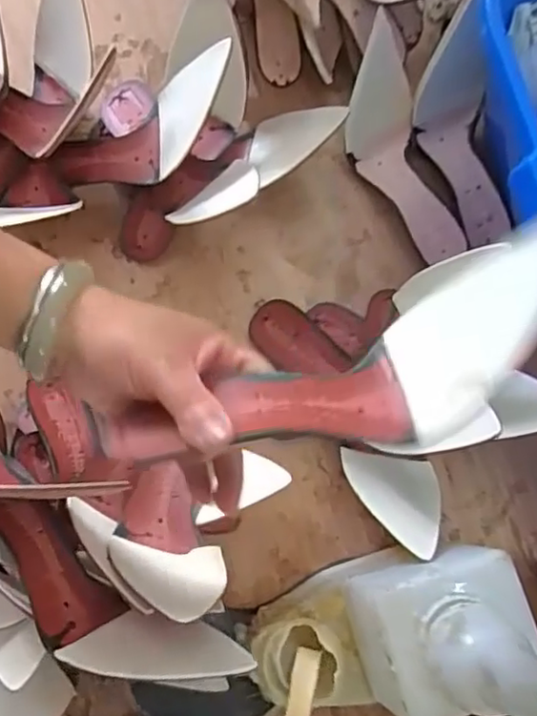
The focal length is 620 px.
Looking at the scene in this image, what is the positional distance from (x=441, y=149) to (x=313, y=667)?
508mm

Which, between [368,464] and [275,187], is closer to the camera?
[368,464]

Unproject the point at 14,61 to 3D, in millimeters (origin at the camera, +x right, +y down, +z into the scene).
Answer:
(-272, -315, 657)

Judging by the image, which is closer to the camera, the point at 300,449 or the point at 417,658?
the point at 417,658

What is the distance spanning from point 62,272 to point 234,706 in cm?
40.3

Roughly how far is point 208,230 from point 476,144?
0.969 feet

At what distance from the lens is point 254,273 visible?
2.021 ft

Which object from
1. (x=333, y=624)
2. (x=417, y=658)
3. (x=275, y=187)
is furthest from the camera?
(x=275, y=187)

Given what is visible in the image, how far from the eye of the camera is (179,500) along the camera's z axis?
0.473 meters

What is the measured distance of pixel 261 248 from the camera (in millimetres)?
622

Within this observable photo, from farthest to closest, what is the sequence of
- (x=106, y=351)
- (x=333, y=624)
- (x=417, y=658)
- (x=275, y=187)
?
(x=275, y=187) → (x=333, y=624) → (x=417, y=658) → (x=106, y=351)

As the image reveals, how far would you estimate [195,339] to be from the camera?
1.046 ft

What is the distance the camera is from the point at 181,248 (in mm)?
611

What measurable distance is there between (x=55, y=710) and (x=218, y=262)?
424mm

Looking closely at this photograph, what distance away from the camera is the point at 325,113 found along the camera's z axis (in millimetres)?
594

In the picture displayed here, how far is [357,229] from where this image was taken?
652 millimetres

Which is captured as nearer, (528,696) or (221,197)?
(528,696)

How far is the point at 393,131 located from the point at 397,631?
474 millimetres

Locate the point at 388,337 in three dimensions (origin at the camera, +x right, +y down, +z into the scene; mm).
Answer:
(66, -11, 360)

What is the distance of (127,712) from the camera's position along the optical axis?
506mm

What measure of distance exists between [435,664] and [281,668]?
12.8 centimetres

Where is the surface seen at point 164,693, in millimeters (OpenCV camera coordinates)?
(-92, 295, 517)

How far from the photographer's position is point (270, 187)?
630 mm
